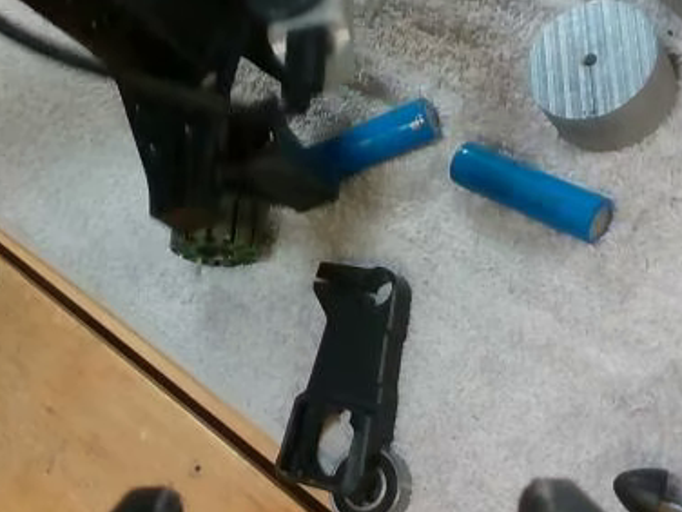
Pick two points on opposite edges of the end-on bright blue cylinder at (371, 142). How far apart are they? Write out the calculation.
True span ≈ 5.3 cm
Opposite edges: (324, 163), (438, 114)
Apparent span = √((438 − 324)² + (163 − 114)²) = 124 px
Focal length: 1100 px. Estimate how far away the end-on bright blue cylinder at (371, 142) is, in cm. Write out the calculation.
Distance from the camera = focal length × true span ÷ apparent span = 1100 × 5.3 ÷ 124 = 47.0 cm
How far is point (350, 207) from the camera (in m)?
0.480
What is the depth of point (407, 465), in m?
0.425
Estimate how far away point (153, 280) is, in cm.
52.3
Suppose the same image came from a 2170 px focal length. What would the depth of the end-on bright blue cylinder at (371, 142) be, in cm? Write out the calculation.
Distance from the camera = focal length × true span ÷ apparent span = 2170 × 5.3 ÷ 124 = 92.8 cm
